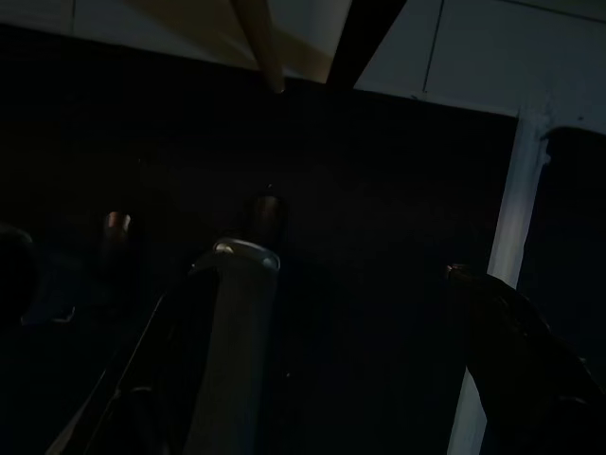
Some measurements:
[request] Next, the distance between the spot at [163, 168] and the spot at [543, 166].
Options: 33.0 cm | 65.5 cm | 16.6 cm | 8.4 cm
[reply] 65.5 cm
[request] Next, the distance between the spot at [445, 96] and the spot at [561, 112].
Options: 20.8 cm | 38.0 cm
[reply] 20.8 cm
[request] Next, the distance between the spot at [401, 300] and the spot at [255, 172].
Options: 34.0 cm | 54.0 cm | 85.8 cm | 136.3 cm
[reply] 34.0 cm
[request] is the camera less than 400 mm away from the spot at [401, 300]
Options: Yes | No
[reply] No
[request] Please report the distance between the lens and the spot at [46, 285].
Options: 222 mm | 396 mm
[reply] 396 mm
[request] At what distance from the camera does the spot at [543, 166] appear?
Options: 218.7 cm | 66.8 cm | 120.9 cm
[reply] 66.8 cm
